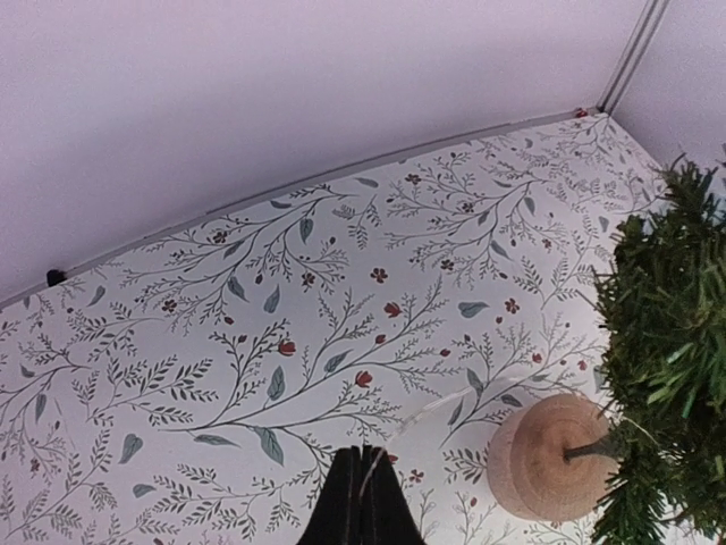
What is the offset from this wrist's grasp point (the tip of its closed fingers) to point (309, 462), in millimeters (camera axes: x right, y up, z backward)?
(-42, -108, -195)

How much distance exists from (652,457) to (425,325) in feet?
0.79

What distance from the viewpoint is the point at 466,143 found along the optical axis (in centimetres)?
51.2

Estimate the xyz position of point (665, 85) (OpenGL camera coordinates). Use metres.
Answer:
(0.584, 0.347, -0.522)

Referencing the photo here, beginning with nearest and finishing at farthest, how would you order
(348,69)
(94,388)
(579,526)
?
(579,526) → (94,388) → (348,69)

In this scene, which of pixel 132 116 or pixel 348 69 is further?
pixel 348 69

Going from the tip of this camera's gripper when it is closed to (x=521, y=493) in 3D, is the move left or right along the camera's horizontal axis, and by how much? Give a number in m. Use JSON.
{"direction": "right", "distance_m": 0.120}

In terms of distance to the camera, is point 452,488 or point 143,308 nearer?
point 452,488

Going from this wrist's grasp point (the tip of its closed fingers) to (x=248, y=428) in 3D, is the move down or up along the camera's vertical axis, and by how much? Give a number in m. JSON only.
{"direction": "down", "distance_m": 0.084}

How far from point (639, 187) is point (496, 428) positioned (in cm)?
47.5

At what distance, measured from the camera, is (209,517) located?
255mm

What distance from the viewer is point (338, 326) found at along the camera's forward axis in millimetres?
356

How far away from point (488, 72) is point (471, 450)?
1.517 feet

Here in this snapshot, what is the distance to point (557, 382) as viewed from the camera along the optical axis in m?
0.34

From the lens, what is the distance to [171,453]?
0.915 feet

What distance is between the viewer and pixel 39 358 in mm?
304

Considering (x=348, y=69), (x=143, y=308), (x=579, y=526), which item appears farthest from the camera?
(x=348, y=69)

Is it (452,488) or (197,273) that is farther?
(197,273)

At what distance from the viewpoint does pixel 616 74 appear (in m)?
0.59

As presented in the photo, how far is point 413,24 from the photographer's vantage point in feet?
1.18

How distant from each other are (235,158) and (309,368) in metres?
0.24

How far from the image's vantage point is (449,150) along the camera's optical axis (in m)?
0.50

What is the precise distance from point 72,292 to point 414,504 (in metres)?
0.41

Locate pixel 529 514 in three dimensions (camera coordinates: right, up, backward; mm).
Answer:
(135, -196, -244)

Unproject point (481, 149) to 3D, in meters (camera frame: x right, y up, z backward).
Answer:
(0.171, 0.166, -0.509)

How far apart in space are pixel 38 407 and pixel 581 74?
2.983 feet

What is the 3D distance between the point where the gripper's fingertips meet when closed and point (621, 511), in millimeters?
158
